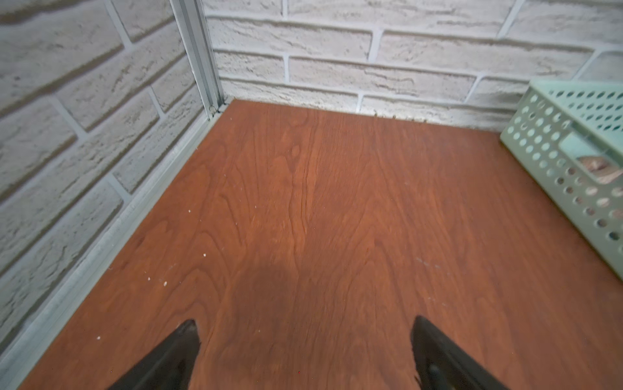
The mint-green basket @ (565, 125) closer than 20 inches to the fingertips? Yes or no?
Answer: yes
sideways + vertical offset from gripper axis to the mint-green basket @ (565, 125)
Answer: right: 12.6 inches, up: 1.7 inches
